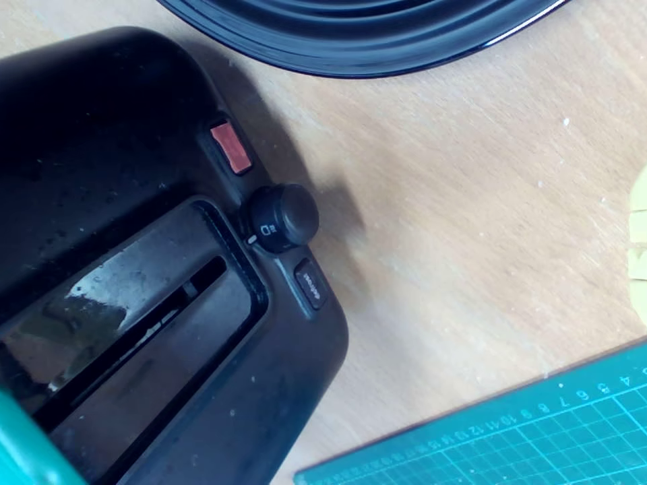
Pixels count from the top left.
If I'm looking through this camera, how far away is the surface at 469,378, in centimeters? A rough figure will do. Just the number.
34
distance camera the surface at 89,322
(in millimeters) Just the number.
193
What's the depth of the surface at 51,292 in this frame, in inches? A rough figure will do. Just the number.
7
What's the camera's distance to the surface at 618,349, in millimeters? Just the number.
281
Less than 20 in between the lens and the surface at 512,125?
Yes
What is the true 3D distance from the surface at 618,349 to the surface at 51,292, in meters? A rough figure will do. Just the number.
0.29
